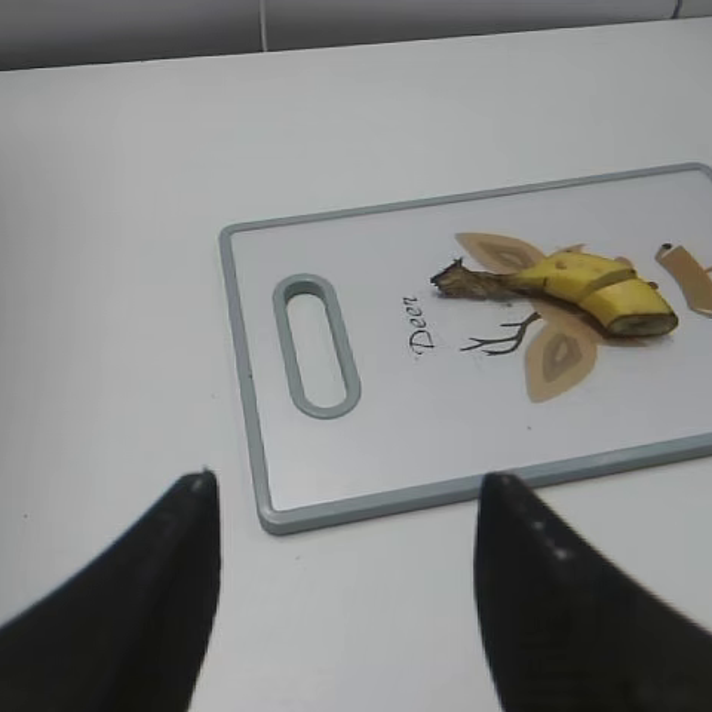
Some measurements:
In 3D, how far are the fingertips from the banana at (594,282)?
It measures 34.8cm.
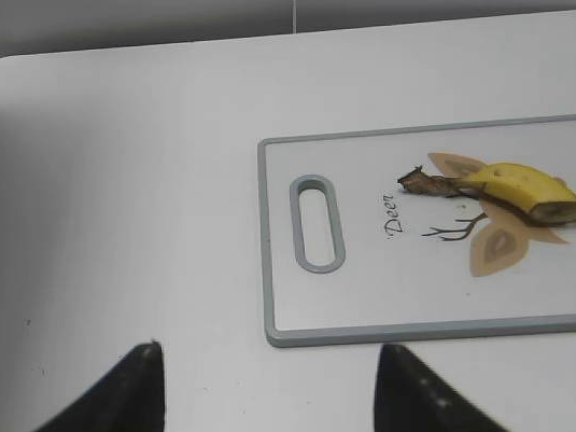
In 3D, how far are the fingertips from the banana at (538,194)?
It measures 36.6cm.
